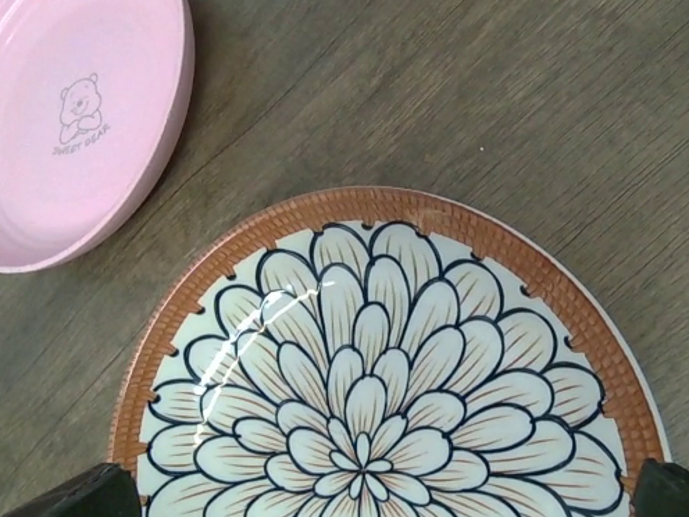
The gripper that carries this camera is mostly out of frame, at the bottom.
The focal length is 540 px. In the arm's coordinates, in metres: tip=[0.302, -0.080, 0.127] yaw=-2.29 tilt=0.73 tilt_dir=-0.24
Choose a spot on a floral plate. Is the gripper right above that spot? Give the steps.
Floral plate: pixel (386, 427)
Spot straight below the gripper: (497, 453)
Offset right in the picture ≈ -0.042 m
Offset up in the picture ≈ 0.008 m
Picture right, in the arm's axes = (cos(yaw), sin(yaw)) = (cos(-2.29), sin(-2.29)) = (-0.659, -0.752)
Picture up, in the arm's axes = (-sin(yaw), cos(yaw)) = (0.752, -0.659)
Move = offset right * picture right + offset up * picture up = -0.042 * (-0.659, -0.752) + 0.008 * (0.752, -0.659) = (0.034, 0.026) m
Goal = tip + move = (0.302, -0.080) + (0.034, 0.026) = (0.336, -0.054) m
Length of the move = sqrt(0.034^2 + 0.026^2) = 0.043 m
Lined up (within 0.02 m)? 0.043 >= 0.02, so no
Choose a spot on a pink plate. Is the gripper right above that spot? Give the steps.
Pink plate: pixel (63, 86)
Spot straight below the gripper: (497, 453)
Offset right in the picture ≈ -0.245 m
Offset up in the picture ≈ 0.200 m
Picture right, in the arm's axes = (cos(yaw), sin(yaw)) = (cos(-2.29), sin(-2.29)) = (-0.659, -0.752)
Picture up, in the arm's axes = (-sin(yaw), cos(yaw)) = (0.752, -0.659)
Move = offset right * picture right + offset up * picture up = -0.245 * (-0.659, -0.752) + 0.200 * (0.752, -0.659) = (0.312, 0.052) m
Goal = tip + move = (0.302, -0.080) + (0.312, 0.052) = (0.614, -0.028) m
Length of the move = sqrt(0.312^2 + 0.052^2) = 0.316 m
Lined up (within 0.02 m)? 0.316 >= 0.02, so no
